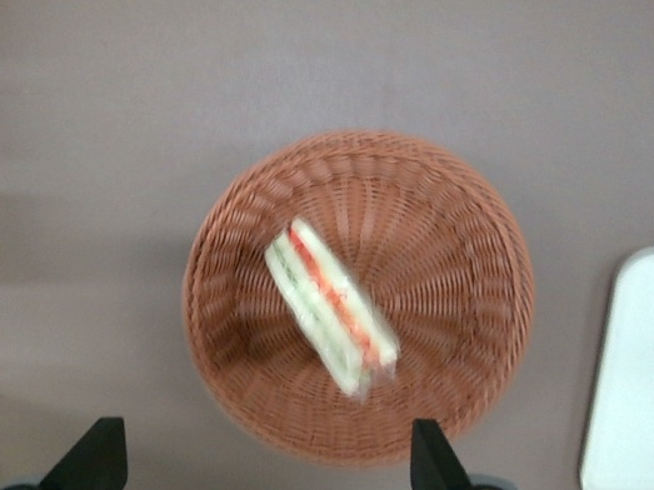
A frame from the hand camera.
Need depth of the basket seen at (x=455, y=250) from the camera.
44.1 centimetres

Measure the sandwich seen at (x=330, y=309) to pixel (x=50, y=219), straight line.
28.3 centimetres

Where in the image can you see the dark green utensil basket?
dark green utensil basket not found

